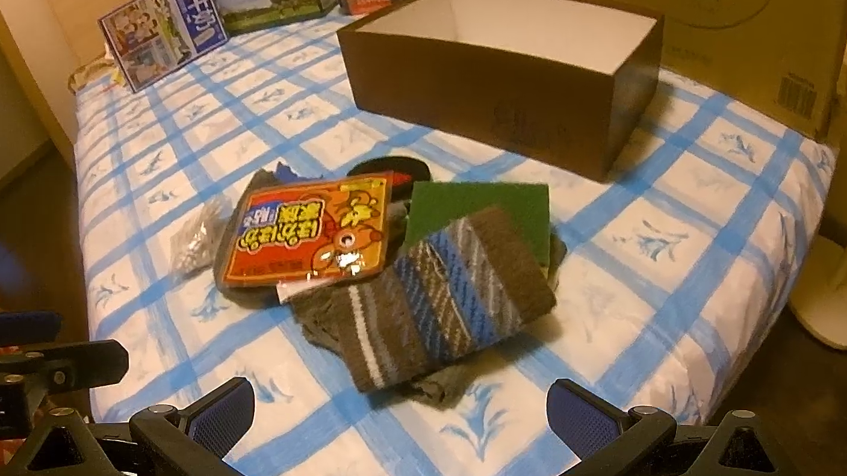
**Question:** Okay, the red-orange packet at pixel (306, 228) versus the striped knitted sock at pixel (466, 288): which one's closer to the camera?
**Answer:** the striped knitted sock

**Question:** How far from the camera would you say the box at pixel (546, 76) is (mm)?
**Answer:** 366 mm

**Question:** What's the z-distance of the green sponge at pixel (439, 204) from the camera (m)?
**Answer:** 0.355 m

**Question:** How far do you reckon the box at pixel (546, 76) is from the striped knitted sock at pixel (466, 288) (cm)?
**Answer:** 22.0 cm

